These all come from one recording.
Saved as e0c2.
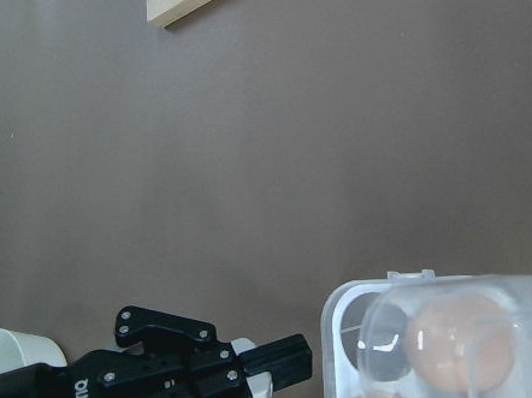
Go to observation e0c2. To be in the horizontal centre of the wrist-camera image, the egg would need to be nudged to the left.
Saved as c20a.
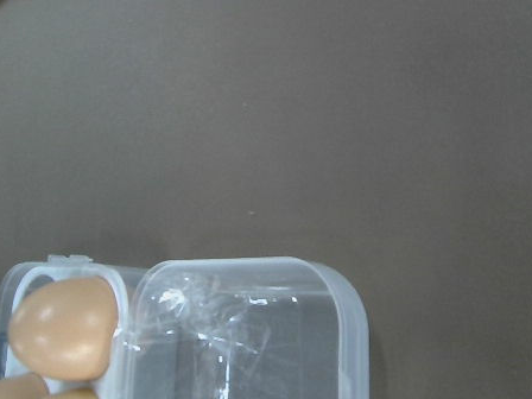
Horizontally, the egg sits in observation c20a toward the left.
